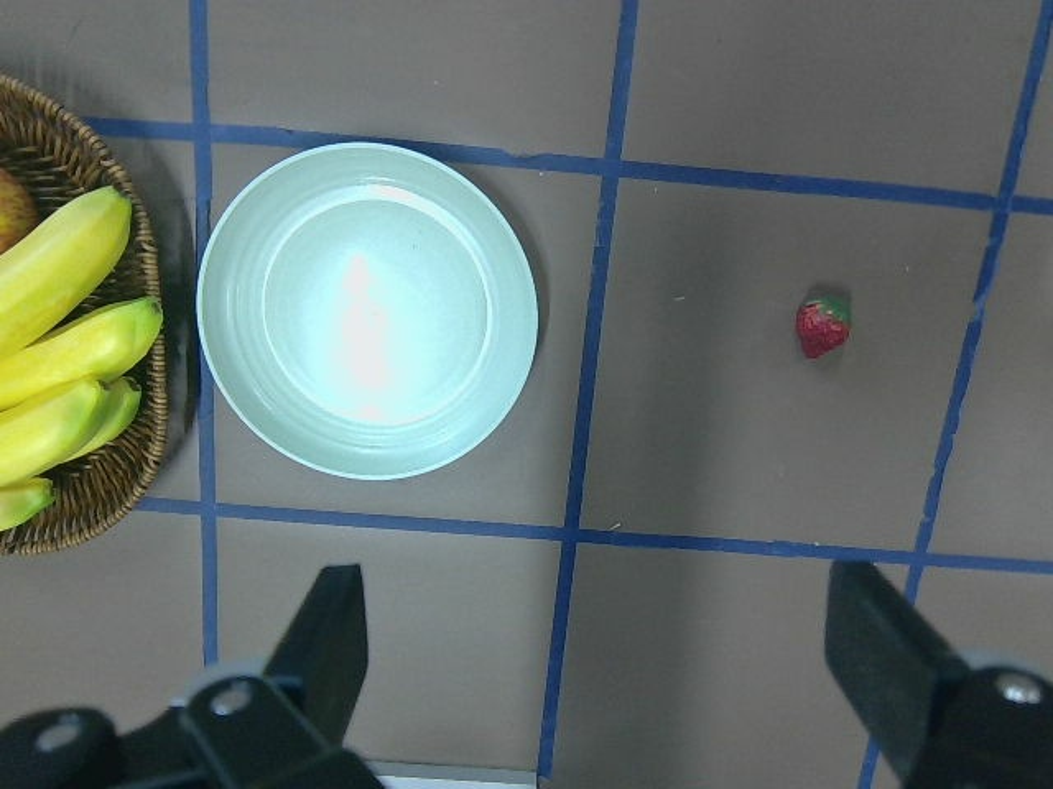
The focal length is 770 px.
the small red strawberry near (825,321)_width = 2.9 cm
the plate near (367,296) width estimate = 19.6 cm
